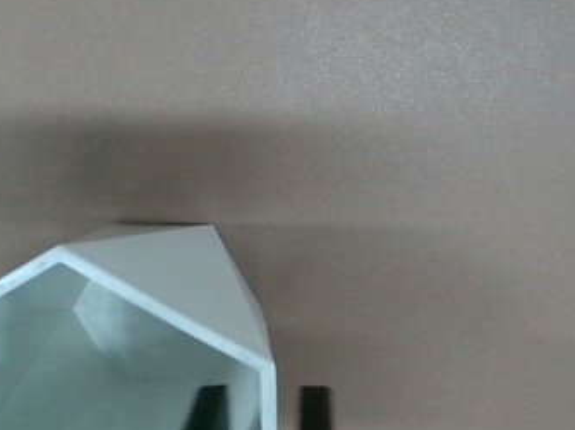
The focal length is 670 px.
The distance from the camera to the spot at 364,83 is 0.202 m.
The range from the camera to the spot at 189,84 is 0.202 m.
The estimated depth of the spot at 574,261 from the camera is 0.211 m.
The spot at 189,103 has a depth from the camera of 0.204 m.
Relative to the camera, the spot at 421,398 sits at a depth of 0.220 m.
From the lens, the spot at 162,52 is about 0.201 m away.
